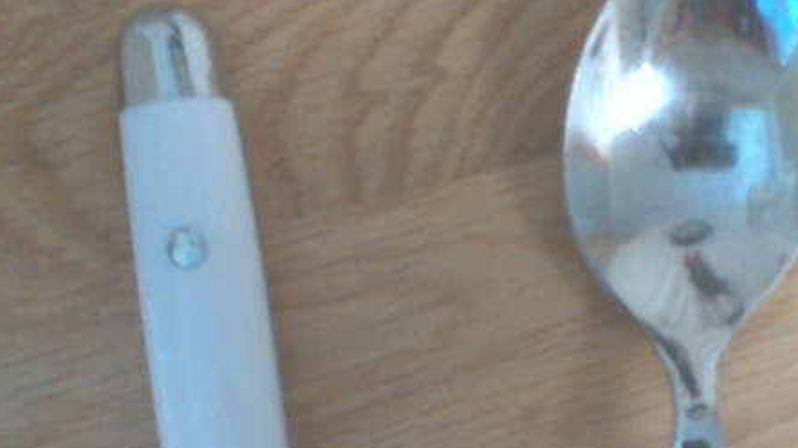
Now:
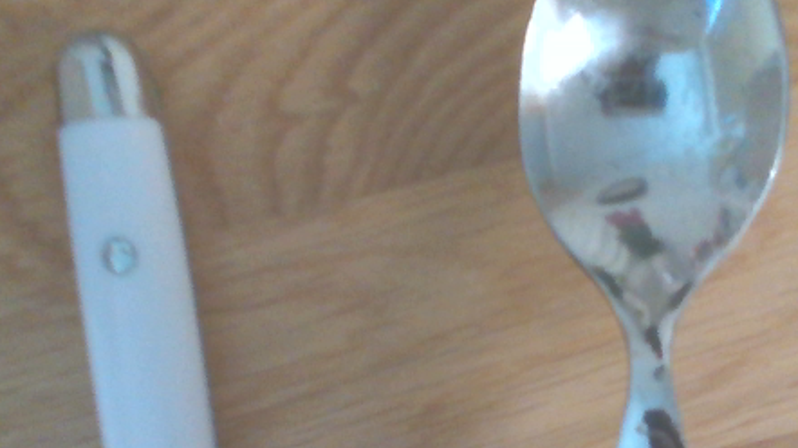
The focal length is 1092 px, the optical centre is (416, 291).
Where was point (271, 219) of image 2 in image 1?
[348, 206]
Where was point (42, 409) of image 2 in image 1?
[92, 416]
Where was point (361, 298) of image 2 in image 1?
[448, 292]
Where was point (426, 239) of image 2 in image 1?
[518, 227]
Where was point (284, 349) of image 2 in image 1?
[363, 348]
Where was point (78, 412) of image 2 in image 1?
[133, 420]
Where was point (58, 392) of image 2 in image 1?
[111, 398]
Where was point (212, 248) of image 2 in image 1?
[283, 237]
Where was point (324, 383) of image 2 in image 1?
[407, 386]
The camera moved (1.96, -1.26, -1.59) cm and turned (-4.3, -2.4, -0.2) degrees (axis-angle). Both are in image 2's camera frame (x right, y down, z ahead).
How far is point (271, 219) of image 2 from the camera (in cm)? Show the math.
Match in image 1: (348, 206)
Lens distortion: small
Corrected for the turn = (348, 206) rotated by (4.3, 2.4, 0.2) degrees = (394, 123)
Parallax in x = 394 - 271 = 123 px
Pixels from centre = 394 - 416 = -22 px
Depth = (focal length · move right - pixels from centre · move ahead) / parallax = (1092 · 1.96 - (-22) · (-1.59)) / 123 = (2140.32 - 34.98) / 123 = 2105.34 / 123 = 17.1 cm
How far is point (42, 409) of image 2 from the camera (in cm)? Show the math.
Match in image 1: (92, 416)
Lens distortion: small
Corrected for the turn = (92, 416) rotated by (4.3, 2.4, 0.2) degrees = (143, 332)
Parallax in x = 143 - 42 = 101 px
Pixels from centre = 143 - 416 = -273 px
Depth = (focal length · move right - pixels from centre · move ahead) / parallax = (1092 · 1.96 - (-273) · (-1.59)) / 101 = (2140.32 - 434.07) / 101 = 1706.25 / 101 = 16.9 cm
